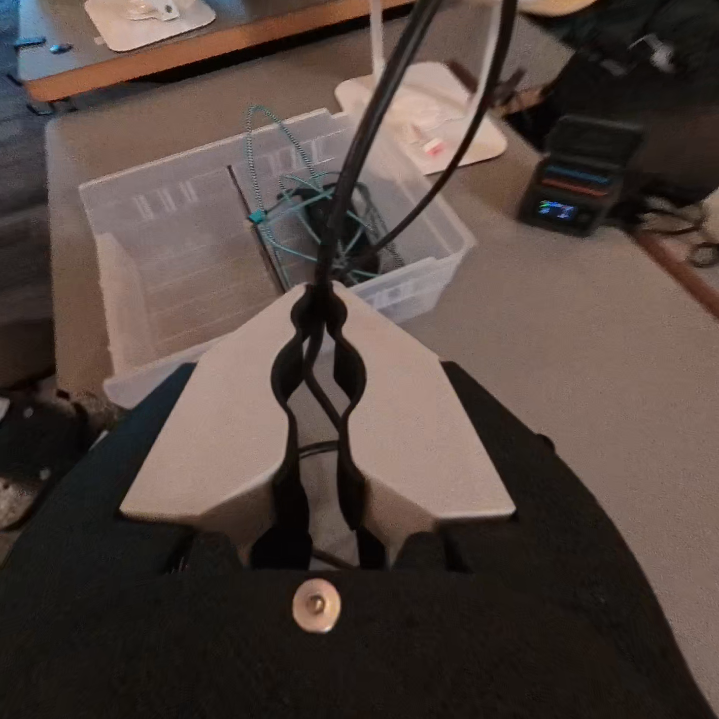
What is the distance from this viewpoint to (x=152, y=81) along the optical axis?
1.954ft

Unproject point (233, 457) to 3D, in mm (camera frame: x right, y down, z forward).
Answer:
(-23, 17, 73)

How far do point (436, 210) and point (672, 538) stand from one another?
288 millimetres

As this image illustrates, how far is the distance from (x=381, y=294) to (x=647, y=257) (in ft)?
0.964

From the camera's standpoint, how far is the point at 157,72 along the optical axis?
588 millimetres

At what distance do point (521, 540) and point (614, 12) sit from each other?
2684mm

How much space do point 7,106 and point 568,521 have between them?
2712 mm

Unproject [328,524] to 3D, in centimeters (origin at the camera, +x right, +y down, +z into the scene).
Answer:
(-2.7, 12.1, 31.8)

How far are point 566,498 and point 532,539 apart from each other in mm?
11

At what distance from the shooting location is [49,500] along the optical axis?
64 mm

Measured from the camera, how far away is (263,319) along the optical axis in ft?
0.358

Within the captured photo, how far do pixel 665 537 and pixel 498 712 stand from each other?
35.0cm

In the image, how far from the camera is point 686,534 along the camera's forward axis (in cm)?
32.5

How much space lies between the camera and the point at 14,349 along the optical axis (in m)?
0.394

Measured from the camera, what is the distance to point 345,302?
11.8cm

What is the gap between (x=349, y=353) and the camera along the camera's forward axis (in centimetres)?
10.1

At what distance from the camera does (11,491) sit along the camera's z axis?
0.679 feet

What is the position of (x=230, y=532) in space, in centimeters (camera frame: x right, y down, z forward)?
(-2.2, 2.7, 6.8)
